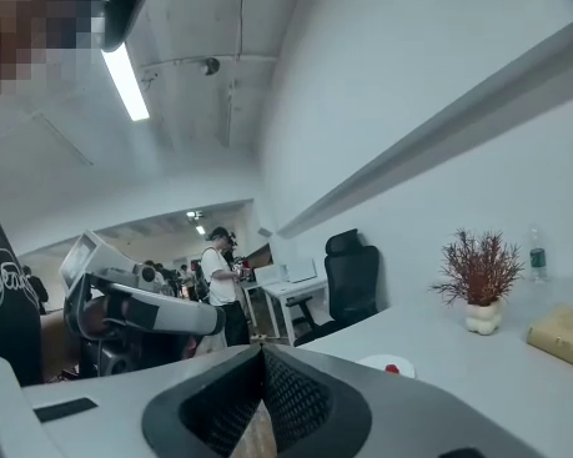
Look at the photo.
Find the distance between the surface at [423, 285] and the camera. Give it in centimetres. 95.0 centimetres.
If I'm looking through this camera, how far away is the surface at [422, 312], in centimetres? 59.1 centimetres.
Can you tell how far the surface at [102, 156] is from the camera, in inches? 87.4 inches.
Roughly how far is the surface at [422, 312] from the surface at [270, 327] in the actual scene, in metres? 2.604 metres.
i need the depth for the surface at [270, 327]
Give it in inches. 107.6 inches.
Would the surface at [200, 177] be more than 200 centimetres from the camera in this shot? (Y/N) Y.
